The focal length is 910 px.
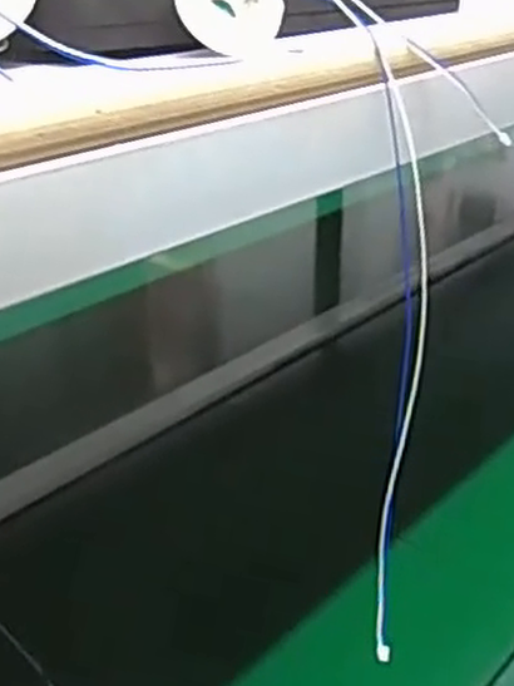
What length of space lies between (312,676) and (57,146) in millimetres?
504

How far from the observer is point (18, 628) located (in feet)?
2.88

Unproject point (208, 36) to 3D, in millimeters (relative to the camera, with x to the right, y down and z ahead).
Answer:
(-19, -122, 350)

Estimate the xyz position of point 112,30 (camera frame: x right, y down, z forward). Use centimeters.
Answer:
(-5.6, -12.2, 34.0)

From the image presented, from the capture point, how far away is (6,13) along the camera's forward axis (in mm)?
319

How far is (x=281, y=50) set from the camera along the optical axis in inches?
13.88

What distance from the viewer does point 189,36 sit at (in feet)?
1.16

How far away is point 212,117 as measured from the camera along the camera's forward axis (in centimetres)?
31.0

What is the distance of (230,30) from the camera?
349 millimetres

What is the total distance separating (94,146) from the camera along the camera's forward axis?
0.899ft

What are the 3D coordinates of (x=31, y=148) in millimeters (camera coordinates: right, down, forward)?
(-65, -57, 256)

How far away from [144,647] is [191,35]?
710mm

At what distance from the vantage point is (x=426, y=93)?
41.2 cm

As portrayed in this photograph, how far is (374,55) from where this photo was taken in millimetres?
376
